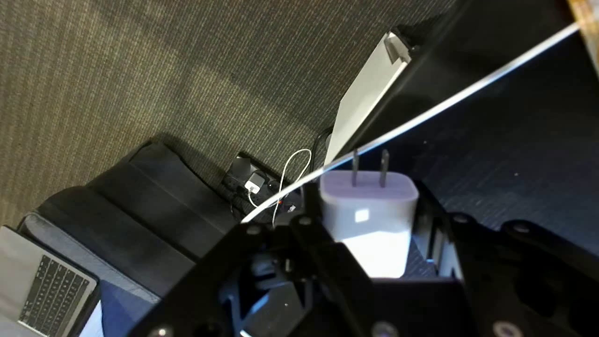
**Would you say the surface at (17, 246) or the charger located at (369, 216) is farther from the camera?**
The surface at (17, 246) lies farther out.

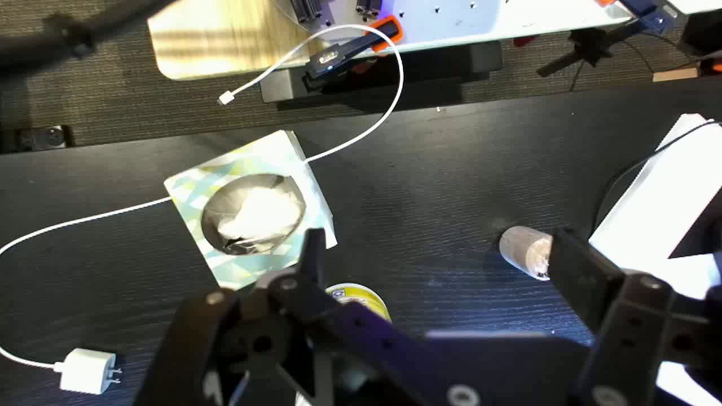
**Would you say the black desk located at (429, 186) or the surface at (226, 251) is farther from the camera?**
The black desk located at (429, 186) lies farther out.

